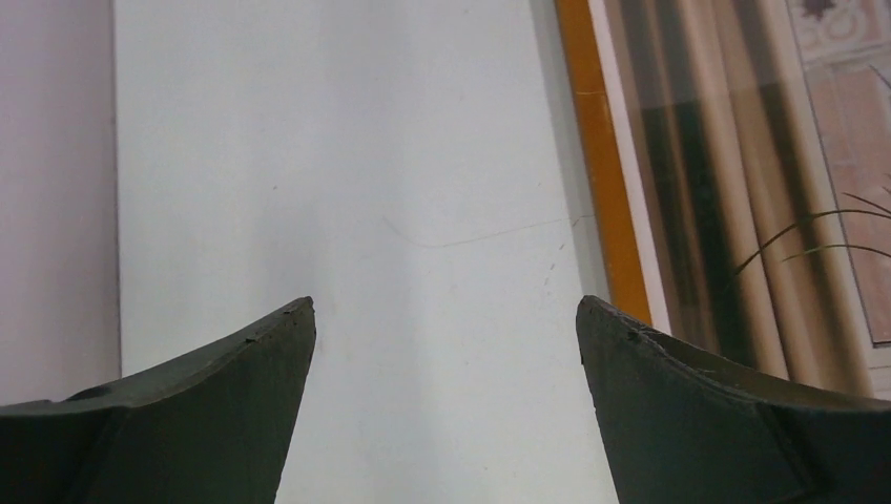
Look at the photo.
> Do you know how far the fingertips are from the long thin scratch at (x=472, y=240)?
That's about 181 mm.
